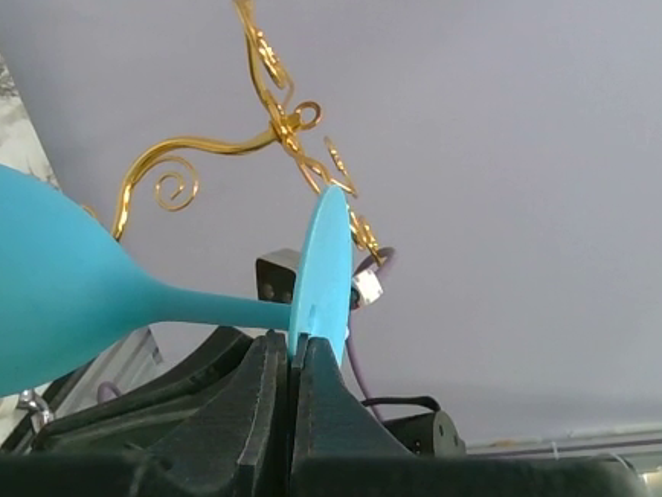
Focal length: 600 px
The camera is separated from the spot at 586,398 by 30.1 inches.
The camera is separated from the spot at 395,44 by 23.6 inches.
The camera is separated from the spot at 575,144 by 24.4 inches.
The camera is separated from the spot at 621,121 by 23.7 inches.
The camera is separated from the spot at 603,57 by 22.7 inches.
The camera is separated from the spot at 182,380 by 12.2 inches.
